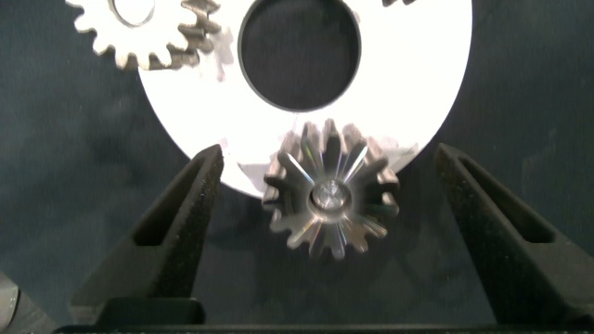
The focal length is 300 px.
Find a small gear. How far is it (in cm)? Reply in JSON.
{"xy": [329, 196], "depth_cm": 11.3}
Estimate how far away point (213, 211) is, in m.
0.159
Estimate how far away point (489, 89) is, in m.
0.134
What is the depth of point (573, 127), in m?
0.138
